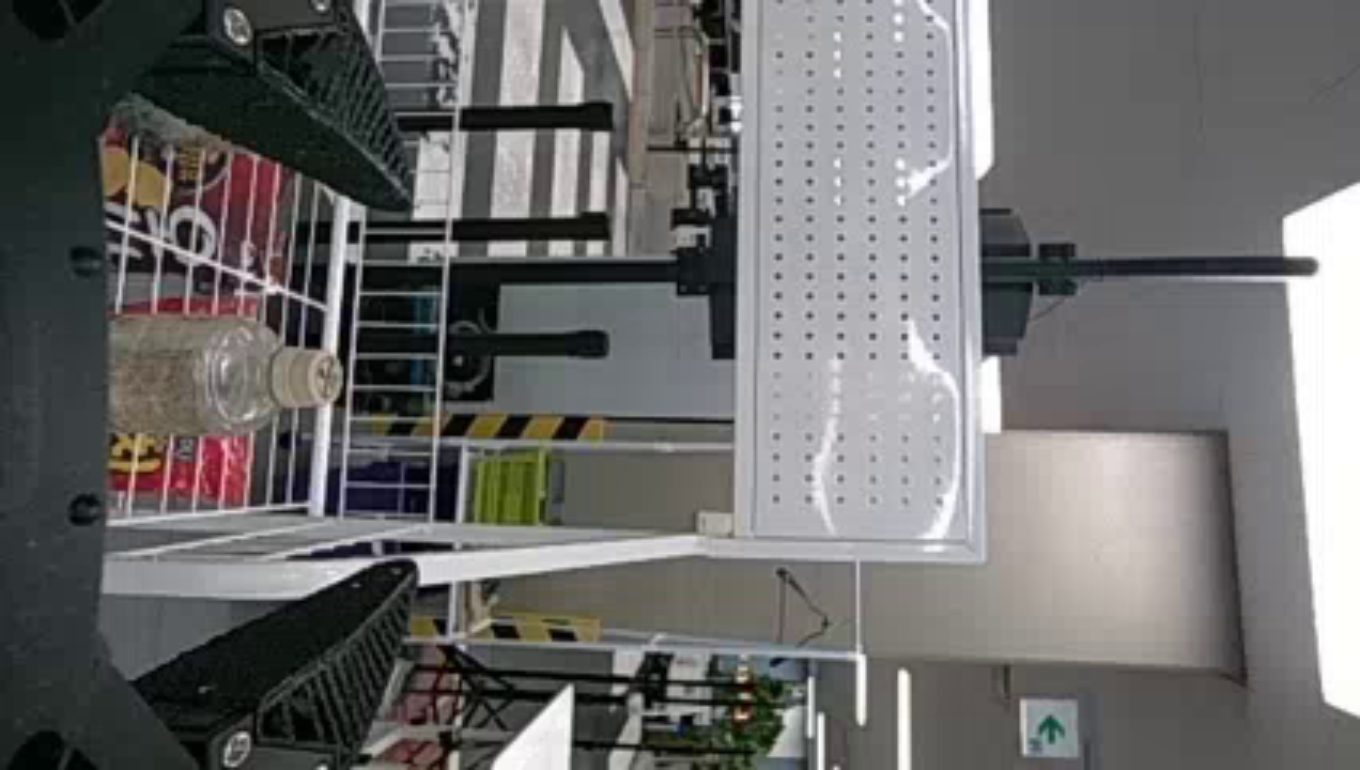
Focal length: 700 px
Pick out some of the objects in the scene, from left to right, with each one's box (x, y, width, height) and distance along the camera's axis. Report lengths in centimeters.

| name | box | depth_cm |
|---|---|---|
| clear plastic bottle | [109, 314, 234, 122] | 33.9 |
| green plastic crate | [475, 449, 77, 77] | 191.9 |
| white perforated metal panel | [738, 0, 244, 558] | 55.6 |
| green exit sign | [1020, 699, 61, 61] | 282.3 |

